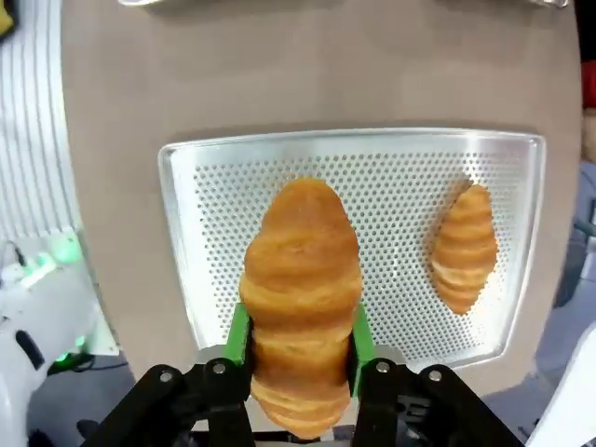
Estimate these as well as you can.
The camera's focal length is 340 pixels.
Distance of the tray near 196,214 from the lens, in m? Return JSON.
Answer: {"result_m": 0.320}
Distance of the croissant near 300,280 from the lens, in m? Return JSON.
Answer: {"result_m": 0.113}
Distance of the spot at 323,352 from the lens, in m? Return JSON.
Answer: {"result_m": 0.116}
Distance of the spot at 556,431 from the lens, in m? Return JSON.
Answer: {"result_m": 0.534}
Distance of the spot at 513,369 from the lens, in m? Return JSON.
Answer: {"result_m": 0.427}
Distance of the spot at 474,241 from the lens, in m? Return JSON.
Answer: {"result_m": 0.300}
